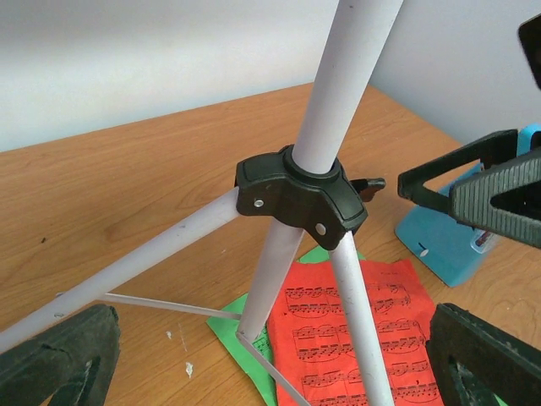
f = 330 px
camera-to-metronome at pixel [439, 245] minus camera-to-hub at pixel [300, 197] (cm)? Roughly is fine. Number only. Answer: 28
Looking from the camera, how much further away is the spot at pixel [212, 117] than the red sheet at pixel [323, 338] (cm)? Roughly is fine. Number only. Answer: 24
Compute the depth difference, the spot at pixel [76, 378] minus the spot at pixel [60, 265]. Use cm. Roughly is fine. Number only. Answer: -27
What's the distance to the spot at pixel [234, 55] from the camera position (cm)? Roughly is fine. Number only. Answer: 58
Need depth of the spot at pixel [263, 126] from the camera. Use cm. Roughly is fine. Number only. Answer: 60
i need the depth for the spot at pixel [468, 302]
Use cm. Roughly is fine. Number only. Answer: 42
